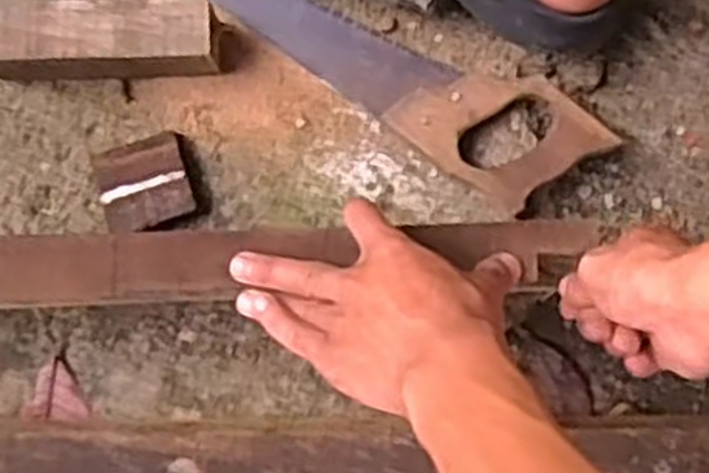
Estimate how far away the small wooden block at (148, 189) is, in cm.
67.7
